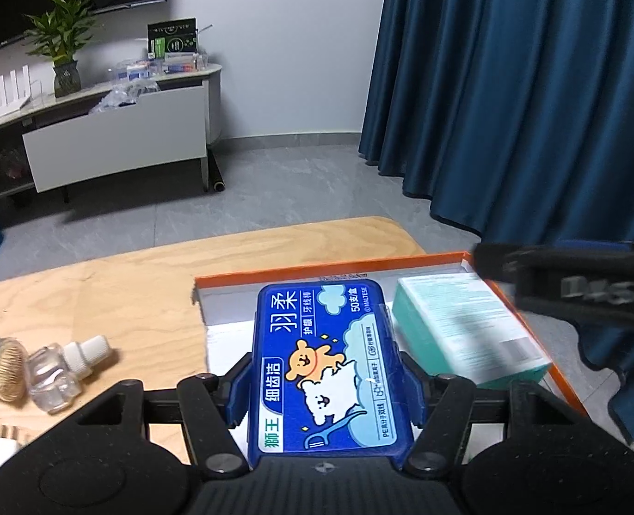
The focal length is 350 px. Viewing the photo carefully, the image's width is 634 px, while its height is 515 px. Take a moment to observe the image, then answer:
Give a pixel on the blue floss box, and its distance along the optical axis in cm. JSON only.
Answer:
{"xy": [329, 372], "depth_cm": 11.5}

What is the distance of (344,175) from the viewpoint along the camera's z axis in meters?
1.39

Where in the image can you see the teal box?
(462, 330)

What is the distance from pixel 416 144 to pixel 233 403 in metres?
1.24

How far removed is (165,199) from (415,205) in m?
0.90

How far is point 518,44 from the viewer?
2.380ft

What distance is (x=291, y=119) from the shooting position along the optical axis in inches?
59.50

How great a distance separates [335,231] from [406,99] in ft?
3.49

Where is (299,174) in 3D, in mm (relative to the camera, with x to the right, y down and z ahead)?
(-71, -332, 1354)

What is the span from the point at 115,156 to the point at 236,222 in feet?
1.43

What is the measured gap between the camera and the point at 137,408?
0.246 ft

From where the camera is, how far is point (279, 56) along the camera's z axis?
4.218 feet

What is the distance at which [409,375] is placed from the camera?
0.11 m

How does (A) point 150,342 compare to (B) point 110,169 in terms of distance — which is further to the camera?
(B) point 110,169

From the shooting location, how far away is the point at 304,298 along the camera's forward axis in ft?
0.46

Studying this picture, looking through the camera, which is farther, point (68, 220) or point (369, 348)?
point (68, 220)

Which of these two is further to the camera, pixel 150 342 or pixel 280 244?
pixel 280 244

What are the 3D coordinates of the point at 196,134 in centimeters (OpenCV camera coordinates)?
(-35.6, -36.6, 93.3)

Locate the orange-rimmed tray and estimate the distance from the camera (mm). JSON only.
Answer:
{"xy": [329, 268], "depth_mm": 246}

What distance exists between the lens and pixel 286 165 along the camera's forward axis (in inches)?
55.52
